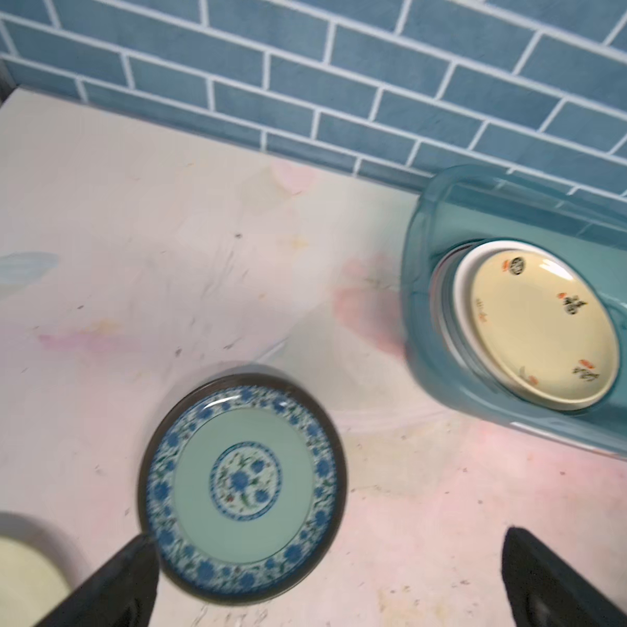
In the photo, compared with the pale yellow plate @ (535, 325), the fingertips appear lower.
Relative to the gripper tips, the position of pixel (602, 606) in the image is lower.
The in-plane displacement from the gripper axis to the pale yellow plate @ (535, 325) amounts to 208 millimeters to the right and 64 millimeters down.
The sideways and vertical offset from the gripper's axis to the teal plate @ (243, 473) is 70 millimeters to the left and 129 millimeters down.
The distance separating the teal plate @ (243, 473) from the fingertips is 203 millimeters.
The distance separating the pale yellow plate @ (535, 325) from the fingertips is 339 millimeters.
